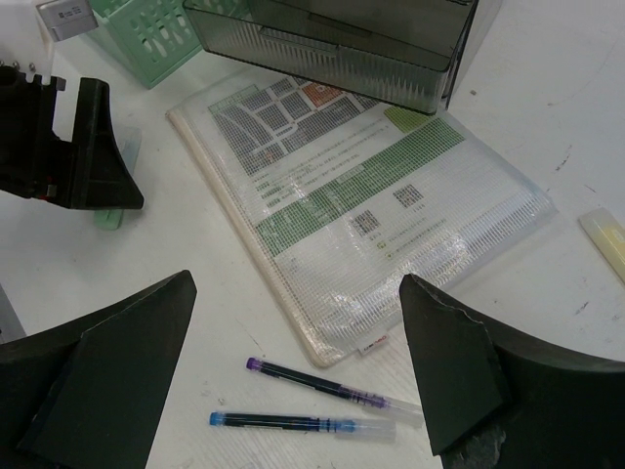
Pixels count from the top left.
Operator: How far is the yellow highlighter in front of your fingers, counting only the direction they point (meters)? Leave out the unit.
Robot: 0.13
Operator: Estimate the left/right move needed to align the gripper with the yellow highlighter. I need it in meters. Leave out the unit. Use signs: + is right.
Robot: 0.25
